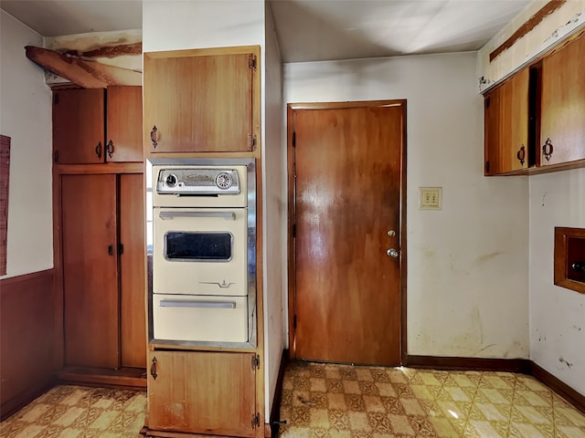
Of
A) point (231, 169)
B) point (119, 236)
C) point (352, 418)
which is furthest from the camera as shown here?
point (119, 236)

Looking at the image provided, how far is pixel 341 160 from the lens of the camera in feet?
7.00

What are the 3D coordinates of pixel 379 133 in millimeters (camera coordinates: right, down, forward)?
(708, -694, 2105)

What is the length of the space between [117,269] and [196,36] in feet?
5.40

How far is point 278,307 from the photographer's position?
6.16 ft

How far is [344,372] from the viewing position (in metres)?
2.05

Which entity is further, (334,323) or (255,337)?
(334,323)

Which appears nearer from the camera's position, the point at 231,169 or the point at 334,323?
the point at 231,169

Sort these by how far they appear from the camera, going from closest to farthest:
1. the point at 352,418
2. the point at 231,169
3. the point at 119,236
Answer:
the point at 231,169 < the point at 352,418 < the point at 119,236

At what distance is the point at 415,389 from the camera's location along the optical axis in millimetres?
1849

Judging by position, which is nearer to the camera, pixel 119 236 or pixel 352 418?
pixel 352 418

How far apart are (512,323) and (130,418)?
9.16 feet

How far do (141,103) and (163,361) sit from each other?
66.7 inches

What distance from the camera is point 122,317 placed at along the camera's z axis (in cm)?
192

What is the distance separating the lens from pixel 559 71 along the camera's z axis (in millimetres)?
1430

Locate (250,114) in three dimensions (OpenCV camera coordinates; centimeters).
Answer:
(-22, -55, 137)

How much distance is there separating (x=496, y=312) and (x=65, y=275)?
10.9 feet

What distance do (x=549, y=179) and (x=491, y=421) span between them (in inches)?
65.2

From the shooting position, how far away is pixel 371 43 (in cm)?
192

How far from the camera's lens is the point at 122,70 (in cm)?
182

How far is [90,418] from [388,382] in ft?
6.52

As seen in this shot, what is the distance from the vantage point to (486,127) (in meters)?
2.01

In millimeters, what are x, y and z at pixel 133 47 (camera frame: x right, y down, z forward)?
(-1119, -1209, 1830)
